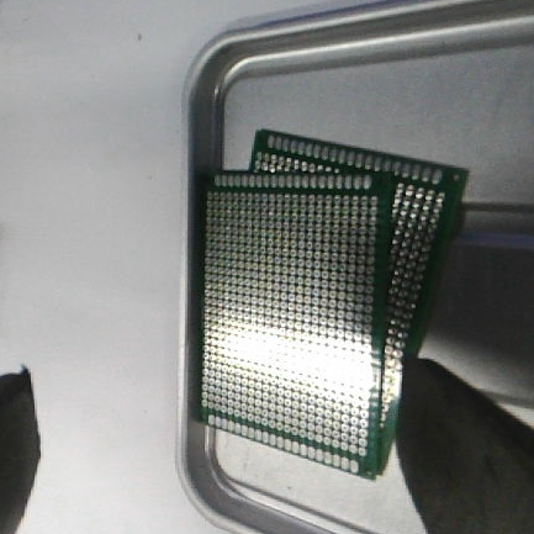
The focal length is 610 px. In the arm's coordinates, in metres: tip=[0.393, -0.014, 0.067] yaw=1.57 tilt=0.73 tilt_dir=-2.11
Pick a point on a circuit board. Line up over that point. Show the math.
Circuit board: pixel (302, 316)
Going straight down, the gripper lands at: (353, 361)
Error right in the image ≈ -0.015 m
Error up in the image ≈ 0.012 m
Image right, in the arm's axes = (cos(yaw), sin(yaw)) = (cos(1.57), sin(1.57)) = (0.001, 1.000)
Image up, in the arm's axes = (-sin(yaw), cos(yaw)) = (-1.000, 0.001)
Move = error right × image right + error up × image up = -0.015 × (0.001, 1.000) + 0.012 × (-1.000, 0.001) = (-0.012, -0.015) m
New position = tip + move = (0.393, -0.014) + (-0.012, -0.015) = (0.381, -0.029) m
Distance to move = √((-0.012)² + (-0.015)²) = 0.019 m
Lined up before the move (within 0.02 m)? 0.019 < 0.02, so yes
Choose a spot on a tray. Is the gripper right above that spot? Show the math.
Tray: pixel (332, 31)
Going straight down, the gripper lands at: (353, 361)
Error right in the image ≈ -0.001 m
Error up in the image ≈ 0.087 m
Image right, in the arm's axes = (cos(yaw), sin(yaw)) = (cos(1.57), sin(1.57)) = (0.001, 1.000)
Image up, in the arm's axes = (-sin(yaw), cos(yaw)) = (-1.000, 0.001)
Move = error right × image right + error up × image up = -0.001 × (0.001, 1.000) + 0.087 × (-1.000, 0.001) = (-0.087, -0.001) m
New position = tip + move = (0.393, -0.014) + (-0.087, -0.001) = (0.306, -0.015) m
Distance to move = √((-0.087)² + (-0.001)²) = 0.087 m
Lined up (within 0.02 m)? 0.087 ≥ 0.02, so no
